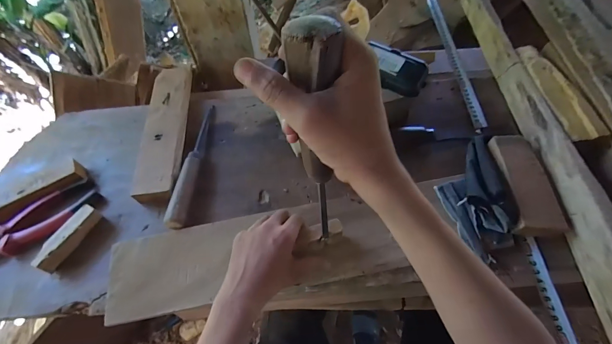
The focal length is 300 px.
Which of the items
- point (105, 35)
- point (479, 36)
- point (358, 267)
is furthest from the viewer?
point (105, 35)

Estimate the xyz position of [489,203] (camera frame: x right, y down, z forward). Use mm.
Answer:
(222, 37, 363)

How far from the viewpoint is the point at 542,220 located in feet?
1.180

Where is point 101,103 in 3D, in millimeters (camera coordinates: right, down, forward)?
(-426, -142, 627)

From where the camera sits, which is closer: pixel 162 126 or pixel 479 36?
pixel 162 126

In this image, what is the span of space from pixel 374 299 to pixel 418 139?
24.8cm

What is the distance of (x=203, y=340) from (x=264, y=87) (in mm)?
246

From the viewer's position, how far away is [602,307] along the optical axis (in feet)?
1.062

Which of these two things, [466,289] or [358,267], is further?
[358,267]

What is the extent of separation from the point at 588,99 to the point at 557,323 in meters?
0.320

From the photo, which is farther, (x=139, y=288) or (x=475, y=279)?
(x=139, y=288)

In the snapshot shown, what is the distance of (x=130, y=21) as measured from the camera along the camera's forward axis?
31.77 inches

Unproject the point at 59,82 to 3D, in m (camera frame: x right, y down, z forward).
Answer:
(-0.468, -0.169, 0.569)

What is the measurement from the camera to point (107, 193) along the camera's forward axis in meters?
0.462

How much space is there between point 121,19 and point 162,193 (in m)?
0.592

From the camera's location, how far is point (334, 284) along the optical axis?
0.366m

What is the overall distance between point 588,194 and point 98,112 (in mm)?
777

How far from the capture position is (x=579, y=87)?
451 mm

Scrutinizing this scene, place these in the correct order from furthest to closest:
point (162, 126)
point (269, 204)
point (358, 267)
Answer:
point (162, 126) → point (269, 204) → point (358, 267)

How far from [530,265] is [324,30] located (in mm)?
378

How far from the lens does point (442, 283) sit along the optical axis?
0.685 feet

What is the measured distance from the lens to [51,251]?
0.382 m

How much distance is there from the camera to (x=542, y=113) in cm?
43.6
